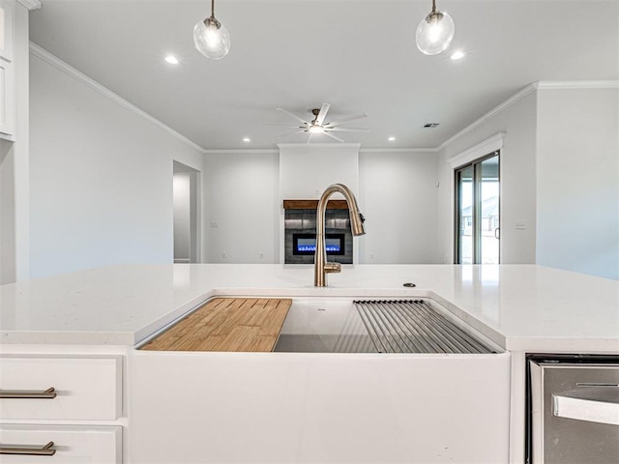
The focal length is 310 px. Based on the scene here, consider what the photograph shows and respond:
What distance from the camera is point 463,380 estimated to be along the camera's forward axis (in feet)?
1.91

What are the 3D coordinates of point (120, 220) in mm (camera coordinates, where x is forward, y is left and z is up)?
(3744, 2295, 135)

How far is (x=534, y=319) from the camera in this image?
707 mm

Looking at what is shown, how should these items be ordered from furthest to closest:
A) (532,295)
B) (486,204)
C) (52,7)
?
1. (486,204)
2. (52,7)
3. (532,295)

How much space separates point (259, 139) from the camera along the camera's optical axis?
18.3ft

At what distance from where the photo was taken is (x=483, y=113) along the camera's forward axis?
427 cm

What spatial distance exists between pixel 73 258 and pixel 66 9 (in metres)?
2.11

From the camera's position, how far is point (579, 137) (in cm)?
332

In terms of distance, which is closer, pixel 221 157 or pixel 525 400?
pixel 525 400

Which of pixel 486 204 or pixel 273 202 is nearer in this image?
pixel 486 204

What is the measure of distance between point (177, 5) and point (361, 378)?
2609mm

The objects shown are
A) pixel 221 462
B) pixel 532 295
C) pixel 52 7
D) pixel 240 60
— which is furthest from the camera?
pixel 240 60

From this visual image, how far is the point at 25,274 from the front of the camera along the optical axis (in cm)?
209

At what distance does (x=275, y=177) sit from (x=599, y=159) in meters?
4.92

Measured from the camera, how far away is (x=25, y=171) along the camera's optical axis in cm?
209

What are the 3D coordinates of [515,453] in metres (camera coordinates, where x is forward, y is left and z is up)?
(0.58, -0.39, -0.42)

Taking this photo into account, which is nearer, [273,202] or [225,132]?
[225,132]

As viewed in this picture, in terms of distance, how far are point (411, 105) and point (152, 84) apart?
3.09 metres

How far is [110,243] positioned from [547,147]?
498cm

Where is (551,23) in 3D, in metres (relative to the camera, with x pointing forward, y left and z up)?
(2.34, -1.84, 1.58)

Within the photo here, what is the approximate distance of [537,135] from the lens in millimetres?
3340

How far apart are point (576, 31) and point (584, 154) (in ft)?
4.70

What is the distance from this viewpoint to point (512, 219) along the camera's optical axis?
3836 mm
